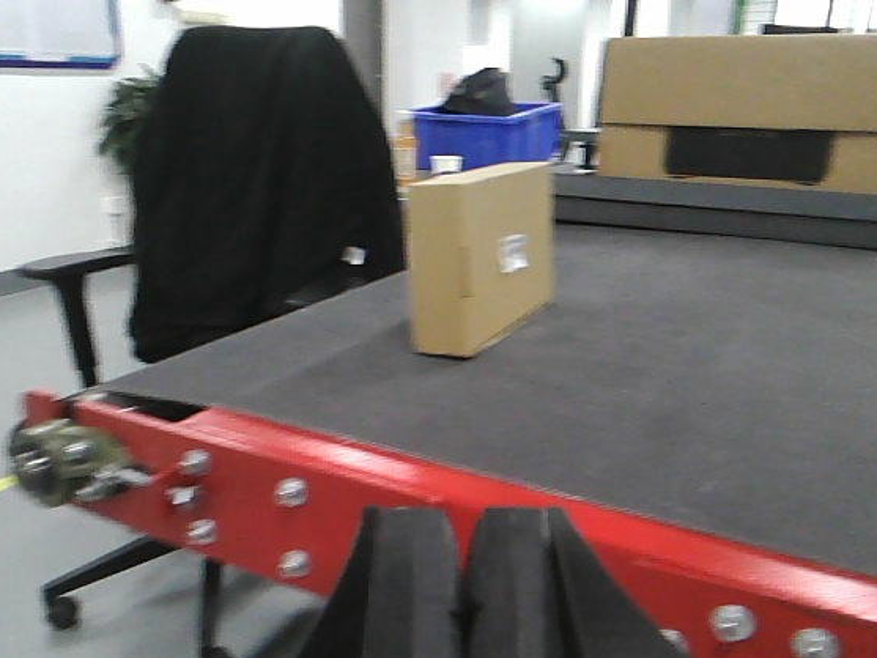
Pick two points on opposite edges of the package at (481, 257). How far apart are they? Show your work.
Actual span ≈ 16.1 cm
Edges: (477, 169), (487, 347)
Span in the image = sqrt((487 - 477)^2 + (347 - 169)^2) = 178 px
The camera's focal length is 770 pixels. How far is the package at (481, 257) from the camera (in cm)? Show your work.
Distance = focal length * actual span / span in the image = 770 * 16.1 / 178 = 69.6 cm
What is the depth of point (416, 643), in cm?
8.7
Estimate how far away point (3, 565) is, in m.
1.663
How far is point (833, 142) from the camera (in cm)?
118.2
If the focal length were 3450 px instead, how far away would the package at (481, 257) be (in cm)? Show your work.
Distance = focal length * actual span / span in the image = 3450 * 16.1 / 178 = 312.1 cm
